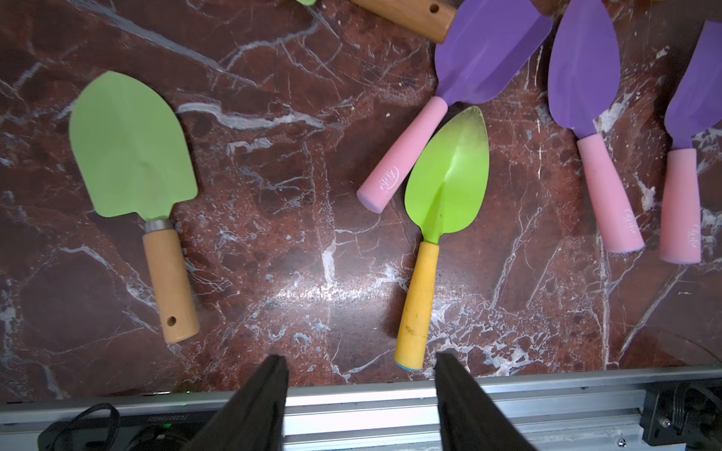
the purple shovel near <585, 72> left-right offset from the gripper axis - right: 20.4 cm
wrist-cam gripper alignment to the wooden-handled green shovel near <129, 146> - left: 17.8 cm; up: 5.0 cm
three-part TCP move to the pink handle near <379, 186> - right: 1.6 cm; up: 2.4 cm; forward: 12.5 cm
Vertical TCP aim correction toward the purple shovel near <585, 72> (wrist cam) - up
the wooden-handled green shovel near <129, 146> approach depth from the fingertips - 13.8 cm
